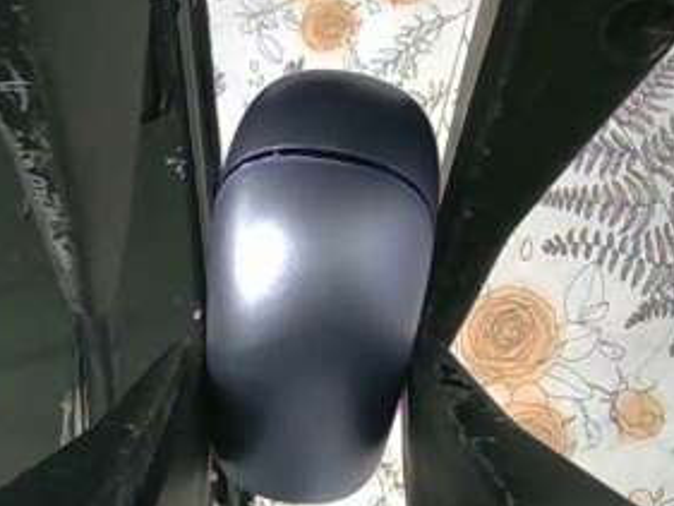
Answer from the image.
The distance between the lens and the spot at [279, 466] is 13 cm.
The estimated depth of the spot at [29, 452] from the camera is 47 cm.
Of the spot at [329, 492] and the spot at [620, 193], the one sitting further away is the spot at [620, 193].
Going straight from the spot at [279, 466] to the spot at [166, 303] covers 34 cm.
